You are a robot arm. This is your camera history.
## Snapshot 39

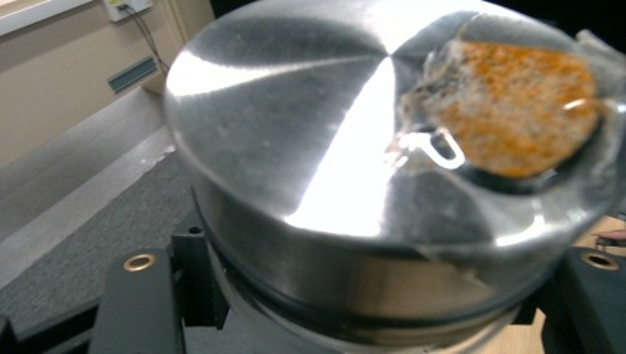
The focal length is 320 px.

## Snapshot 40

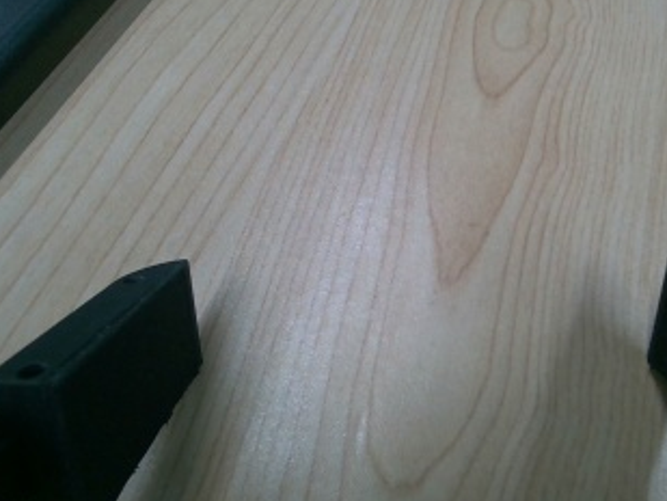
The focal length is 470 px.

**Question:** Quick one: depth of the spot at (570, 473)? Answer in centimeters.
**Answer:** 8.8 centimetres

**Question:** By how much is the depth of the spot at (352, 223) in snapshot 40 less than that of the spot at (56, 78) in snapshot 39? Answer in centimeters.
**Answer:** 107.3 centimetres

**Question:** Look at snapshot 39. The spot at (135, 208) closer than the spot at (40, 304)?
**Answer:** no

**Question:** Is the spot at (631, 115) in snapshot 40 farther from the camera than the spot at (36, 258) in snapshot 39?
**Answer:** no

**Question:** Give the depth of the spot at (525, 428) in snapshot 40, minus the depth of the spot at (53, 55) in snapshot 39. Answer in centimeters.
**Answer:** -107.5 centimetres

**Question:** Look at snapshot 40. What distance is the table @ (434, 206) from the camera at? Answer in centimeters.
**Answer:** 12.9 centimetres

